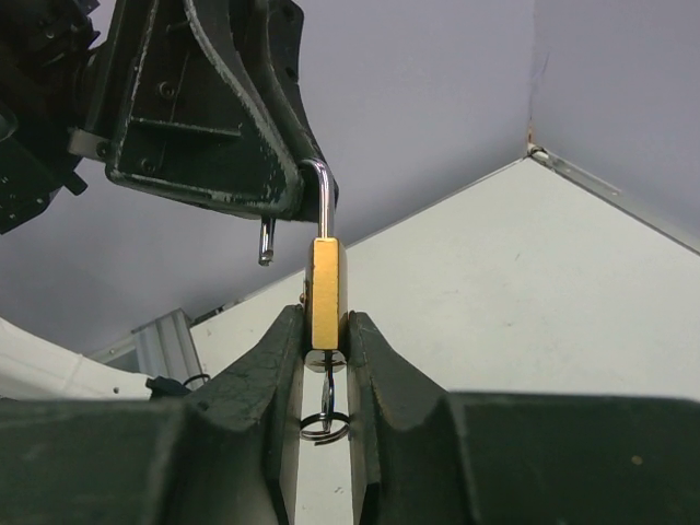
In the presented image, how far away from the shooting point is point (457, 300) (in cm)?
71.3

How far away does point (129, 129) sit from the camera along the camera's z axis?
0.173m

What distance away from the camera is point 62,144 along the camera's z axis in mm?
257

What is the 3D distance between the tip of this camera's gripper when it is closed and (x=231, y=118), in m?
0.076

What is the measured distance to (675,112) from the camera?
66.0 centimetres

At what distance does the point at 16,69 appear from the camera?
0.718ft

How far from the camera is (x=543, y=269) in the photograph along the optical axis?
720 millimetres

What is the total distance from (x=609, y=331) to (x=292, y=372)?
25.05 inches

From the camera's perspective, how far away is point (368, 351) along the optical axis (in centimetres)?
10.5

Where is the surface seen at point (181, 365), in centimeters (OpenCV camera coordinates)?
(-26.1, 16.0, 72.5)

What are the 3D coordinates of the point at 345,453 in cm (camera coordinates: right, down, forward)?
(-0.6, 23.4, 58.1)

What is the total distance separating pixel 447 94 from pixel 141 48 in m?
0.713

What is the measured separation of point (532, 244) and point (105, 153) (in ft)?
2.289

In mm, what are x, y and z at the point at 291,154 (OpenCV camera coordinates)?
(-19, -36, 157)

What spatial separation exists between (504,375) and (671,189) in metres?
0.400

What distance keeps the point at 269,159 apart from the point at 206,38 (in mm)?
51

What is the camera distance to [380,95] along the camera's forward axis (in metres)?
0.755

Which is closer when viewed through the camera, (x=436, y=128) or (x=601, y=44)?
(x=601, y=44)

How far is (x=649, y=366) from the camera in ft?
1.900

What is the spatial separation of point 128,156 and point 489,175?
0.829m

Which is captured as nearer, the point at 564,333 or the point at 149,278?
the point at 564,333

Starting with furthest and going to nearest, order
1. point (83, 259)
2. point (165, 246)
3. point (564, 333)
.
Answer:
point (165, 246)
point (83, 259)
point (564, 333)

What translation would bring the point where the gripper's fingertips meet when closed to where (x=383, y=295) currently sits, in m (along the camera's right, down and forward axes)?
(0.059, 0.034, 0.599)

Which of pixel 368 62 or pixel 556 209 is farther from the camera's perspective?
pixel 556 209

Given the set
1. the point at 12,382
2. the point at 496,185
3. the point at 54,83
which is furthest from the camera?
the point at 496,185

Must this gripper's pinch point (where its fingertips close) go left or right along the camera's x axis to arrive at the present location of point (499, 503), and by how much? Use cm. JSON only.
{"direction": "right", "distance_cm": 1.7}

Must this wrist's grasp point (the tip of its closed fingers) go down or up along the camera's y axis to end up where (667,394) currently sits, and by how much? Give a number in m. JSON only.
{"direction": "down", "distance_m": 0.133}
